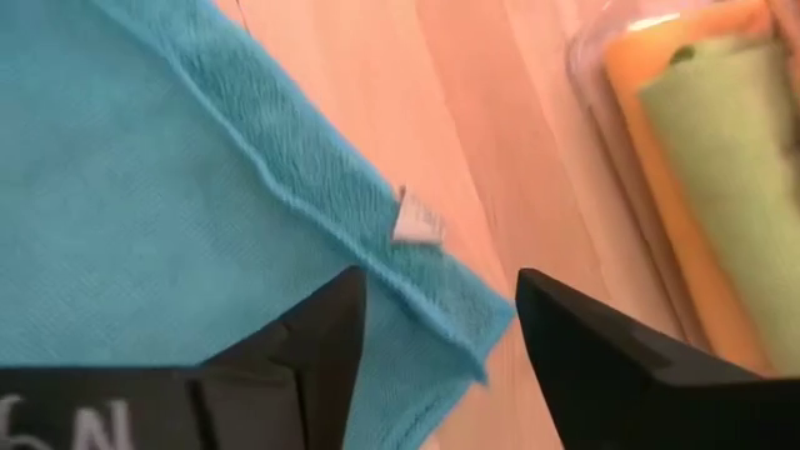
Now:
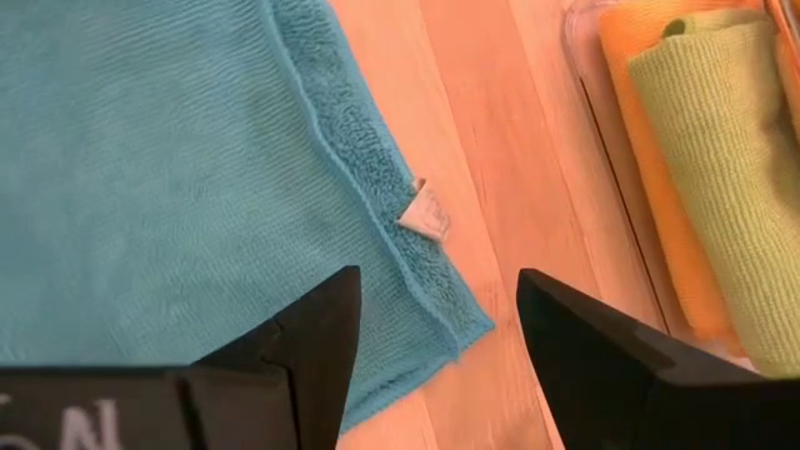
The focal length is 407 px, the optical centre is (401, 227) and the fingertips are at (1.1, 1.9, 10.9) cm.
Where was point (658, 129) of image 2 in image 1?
[672, 155]
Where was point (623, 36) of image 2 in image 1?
[629, 65]
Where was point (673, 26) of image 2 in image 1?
[680, 53]
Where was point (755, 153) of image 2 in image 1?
[777, 177]
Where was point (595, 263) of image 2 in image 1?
[614, 291]
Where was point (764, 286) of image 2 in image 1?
out of view
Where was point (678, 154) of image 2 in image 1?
[695, 180]
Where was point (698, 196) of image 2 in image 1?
[719, 223]
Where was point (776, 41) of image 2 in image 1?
[789, 66]
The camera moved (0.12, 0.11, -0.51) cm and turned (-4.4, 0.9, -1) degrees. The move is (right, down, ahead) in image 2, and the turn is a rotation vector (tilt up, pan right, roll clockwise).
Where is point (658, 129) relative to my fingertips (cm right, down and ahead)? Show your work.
In image 1: (672, 155)
Lens distortion: small
Corrected for the turn = (672, 155) rotated by (4.4, -0.9, 1) degrees = (669, 128)
Shift in x = 669 - 658 = 11 px
Pixels from centre = 669 - 401 = 268 px
Depth = (focal length × move right - pixels from centre × move ahead) / shift = (407 × 0.12 - 268 × (-0.51)) / 11 = (48.84 - (-136.68)) / 11 = 185.52 / 11 = 16.9 cm
Right of the camera = (x - centre x) × depth / focal length = (658 - 401) × 16.9 / 407 = 10.7 cm
Down from the camera = (y - centre y) × depth / focal length = (129 - 227) × 16.9 / 407 = -4.1 cm
From the fingertips = (right, down, depth) - fingertips = (10.7, -4.1, 16.9) - (1.1, 1.9, 10.9) = (9.6, -6.0, 6.0) cm
Would the fingertips close on that exact spot? no
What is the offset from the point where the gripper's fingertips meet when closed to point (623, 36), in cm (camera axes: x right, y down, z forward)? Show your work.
In image 1: (629, 65)
Lens distortion: small
Corrected for the turn = (629, 65) rotated by (4.4, -0.9, 1) degrees = (631, 33)
Shift in x = 631 - 623 = 8 px, too small to triangulate
Depth by eye ≈ 18.5 cm
Right of the camera ≈ 10.2 cm
Down from the camera ≈ -8.8 cm
From the fingertips = (right, down, depth) - fingertips = (10.2, -8.8, 18.5) - (1.1, 1.9, 10.9) = (9.1, -10.7, 7.6) cm
Would the fingertips close on that exact spot? no
